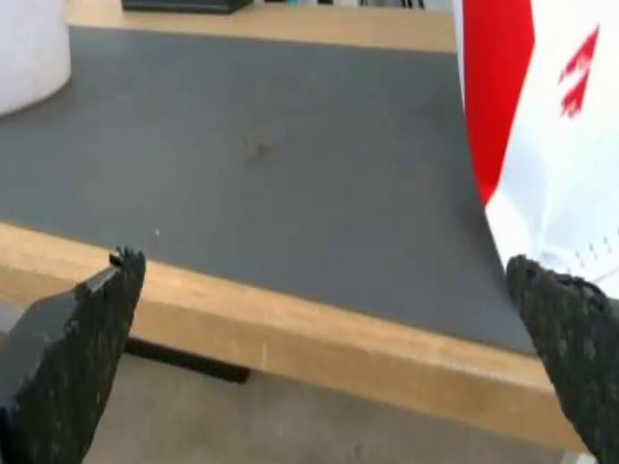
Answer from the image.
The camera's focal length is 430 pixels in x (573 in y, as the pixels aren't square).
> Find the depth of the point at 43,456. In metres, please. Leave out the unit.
0.077
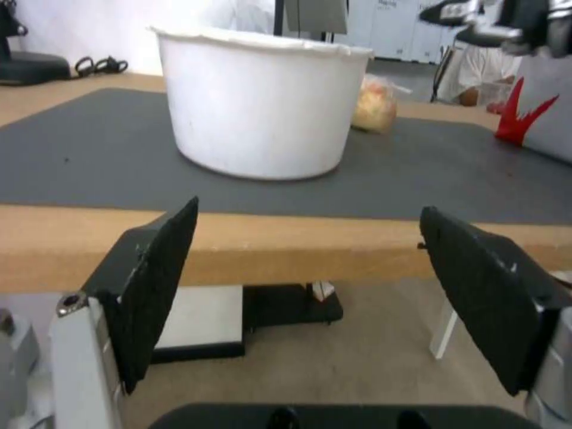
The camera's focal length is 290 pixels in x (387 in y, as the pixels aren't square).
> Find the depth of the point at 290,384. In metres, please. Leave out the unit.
1.055
